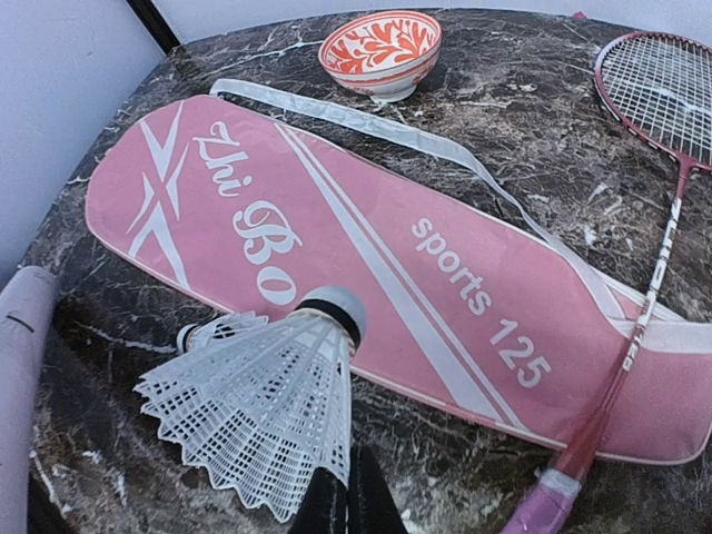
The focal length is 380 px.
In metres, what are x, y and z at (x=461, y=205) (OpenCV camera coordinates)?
(0.078, -0.042, 0.247)

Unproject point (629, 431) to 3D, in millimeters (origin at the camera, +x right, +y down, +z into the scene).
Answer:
(154, 89, 155)

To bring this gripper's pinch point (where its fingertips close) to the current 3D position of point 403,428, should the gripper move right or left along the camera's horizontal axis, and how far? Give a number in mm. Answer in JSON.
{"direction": "right", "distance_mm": 33}

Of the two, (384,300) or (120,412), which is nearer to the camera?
(384,300)

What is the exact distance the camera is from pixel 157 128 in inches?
17.05

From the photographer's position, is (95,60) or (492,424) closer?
(492,424)

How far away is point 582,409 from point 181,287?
30.3cm

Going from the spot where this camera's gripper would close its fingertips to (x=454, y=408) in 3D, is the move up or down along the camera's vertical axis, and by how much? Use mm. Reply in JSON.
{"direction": "down", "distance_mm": 27}

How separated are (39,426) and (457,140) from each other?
504mm

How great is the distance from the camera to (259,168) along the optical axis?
0.336 meters

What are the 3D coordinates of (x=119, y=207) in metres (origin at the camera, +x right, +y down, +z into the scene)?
(-0.265, -0.071, 0.389)

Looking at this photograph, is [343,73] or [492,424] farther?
[343,73]

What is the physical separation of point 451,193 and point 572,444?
19.0cm

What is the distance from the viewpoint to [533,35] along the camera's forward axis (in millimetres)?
336

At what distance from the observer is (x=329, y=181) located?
294 millimetres

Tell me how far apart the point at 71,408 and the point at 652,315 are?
1.574ft

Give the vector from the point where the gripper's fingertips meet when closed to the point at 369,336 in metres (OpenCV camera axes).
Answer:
(0.014, -0.010, 0.139)

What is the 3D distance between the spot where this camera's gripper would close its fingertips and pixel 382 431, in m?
0.128

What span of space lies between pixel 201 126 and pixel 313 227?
22.2cm

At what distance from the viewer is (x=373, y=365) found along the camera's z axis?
22.4 cm

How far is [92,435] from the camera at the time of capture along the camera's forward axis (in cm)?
27.0

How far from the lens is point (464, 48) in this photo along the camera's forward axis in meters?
0.352

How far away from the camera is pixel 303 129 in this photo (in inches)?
13.76

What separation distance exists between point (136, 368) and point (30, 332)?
0.369 ft

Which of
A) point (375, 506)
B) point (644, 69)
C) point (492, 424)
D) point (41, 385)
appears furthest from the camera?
point (41, 385)

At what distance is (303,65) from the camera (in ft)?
1.382

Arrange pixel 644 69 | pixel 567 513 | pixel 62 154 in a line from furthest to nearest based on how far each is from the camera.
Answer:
pixel 62 154 → pixel 644 69 → pixel 567 513
